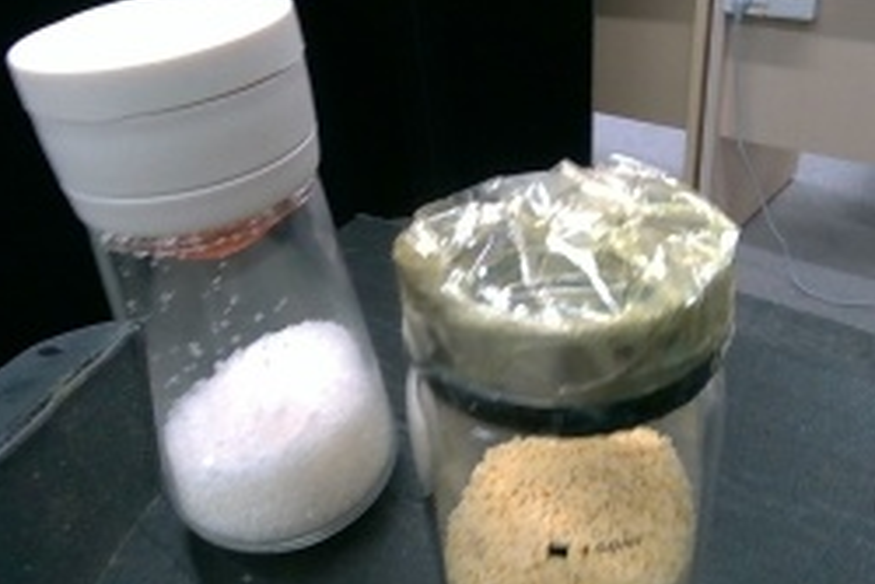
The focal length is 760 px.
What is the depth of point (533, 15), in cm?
128.8
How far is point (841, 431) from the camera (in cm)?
22.5
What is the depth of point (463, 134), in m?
1.396
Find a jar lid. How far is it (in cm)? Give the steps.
Pixel: (565, 267)
Endpoints: (399, 295), (728, 273)
Apparent span = √((728 − 399)² + (295 − 273)²) = 330 px
Physical span ≈ 5.1 cm
Distance = focal length × physical span ÷ apparent span = 760 × 5.1 ÷ 330 = 11.7 cm
